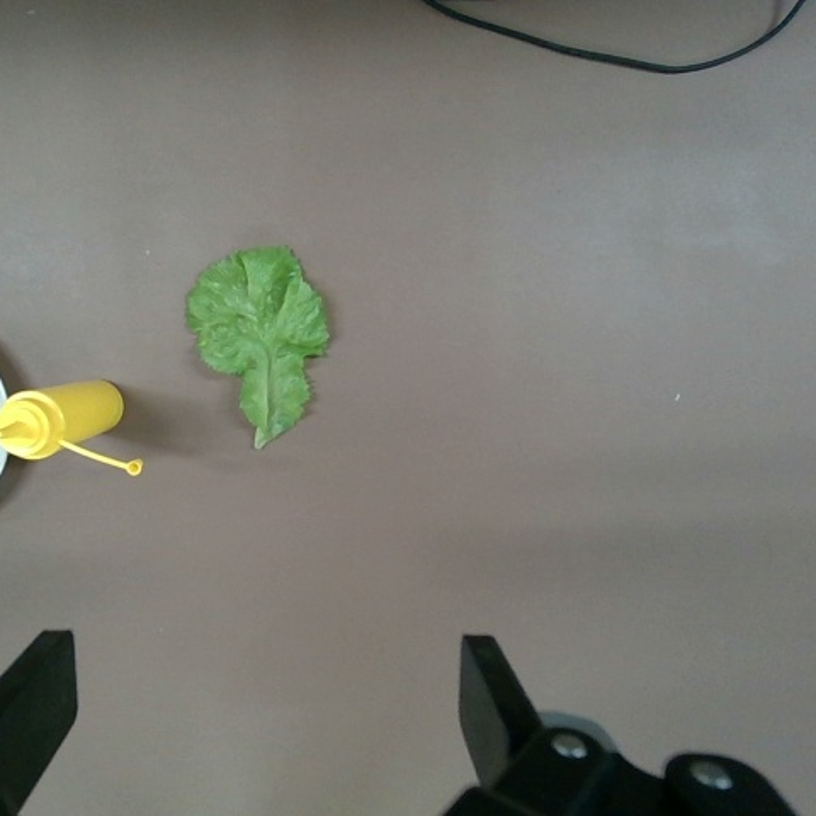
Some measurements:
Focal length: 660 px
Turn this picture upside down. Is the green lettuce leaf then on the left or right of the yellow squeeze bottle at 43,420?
left
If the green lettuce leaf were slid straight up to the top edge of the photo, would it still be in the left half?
yes
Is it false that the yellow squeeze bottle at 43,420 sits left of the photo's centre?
no
